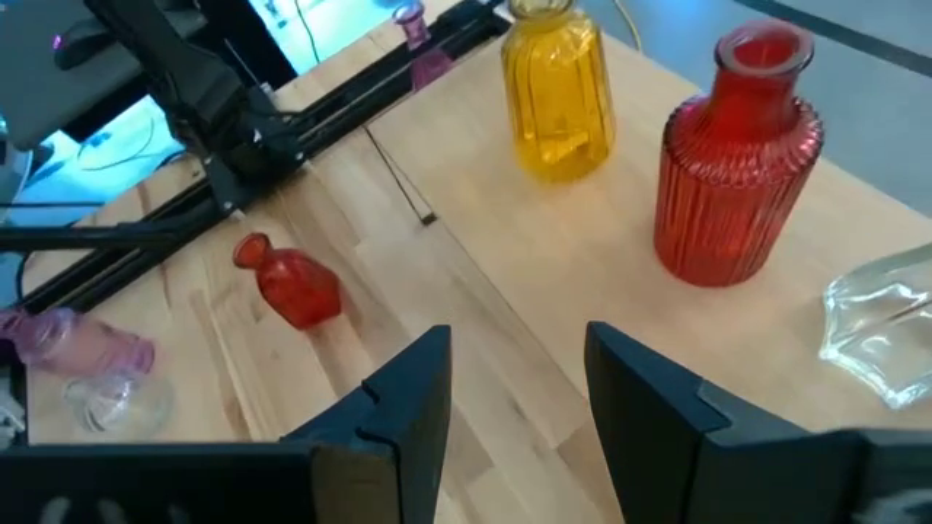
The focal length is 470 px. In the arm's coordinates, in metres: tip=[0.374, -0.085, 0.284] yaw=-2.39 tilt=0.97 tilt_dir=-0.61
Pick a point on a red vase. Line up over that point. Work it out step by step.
Red vase: pixel (743, 133)
Spot straight below the gripper: (604, 500)
Gap right in the image ≈ 0.082 m
Gap up in the image ≈ 0.095 m
Image right, in the arm's axes = (cos(yaw), sin(yaw)) = (cos(-2.39), sin(-2.39)) = (-0.731, -0.683)
Image up, in the arm's axes = (-sin(yaw), cos(yaw)) = (0.683, -0.731)
Move = gap right × image right + gap up × image up = 0.082 × (-0.731, -0.683) + 0.095 × (0.683, -0.731) = (0.005, -0.125) m
Goal = tip + move = (0.374, -0.085) + (0.005, -0.125) = (0.379, -0.210) m
Distance to move = √(0.005² + (-0.125)²) = 0.125 m
Lined up already (within 0.02 m)? 0.125 ≥ 0.02, so no
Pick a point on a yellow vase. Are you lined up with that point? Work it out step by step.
Yellow vase: pixel (561, 111)
Spot straight below the gripper: (604, 500)
Gap right in the image ≈ 0.014 m (measured in the arm's xy plane; from this camera angle, the point appears left of the landing spot)
Gap up in the image ≈ 0.178 m
Image right, in the arm's axes = (cos(yaw), sin(yaw)) = (cos(-2.39), sin(-2.39)) = (-0.731, -0.683)
Image up, in the arm's axes = (-sin(yaw), cos(yaw)) = (0.683, -0.731)
Move = gap right × image right + gap up × image up = 0.014 × (-0.731, -0.683) + 0.178 × (0.683, -0.731) = (0.111, -0.140) m
Goal = tip + move = (0.374, -0.085) + (0.111, -0.140) = (0.485, -0.225) m
Distance to move = √(0.111² + (-0.140)²) = 0.179 m
Lined up (within 0.02 m)? 0.179 ≥ 0.02, so no
